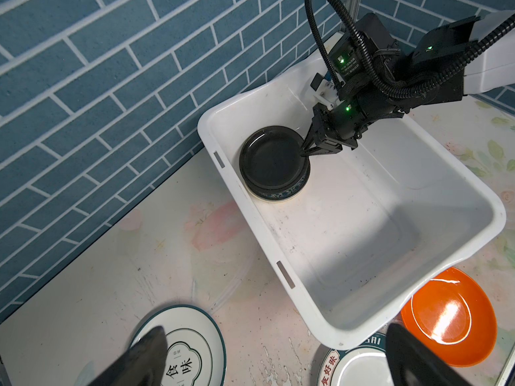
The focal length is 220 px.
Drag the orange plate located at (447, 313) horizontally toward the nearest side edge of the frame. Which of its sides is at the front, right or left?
right
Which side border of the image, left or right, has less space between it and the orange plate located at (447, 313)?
right
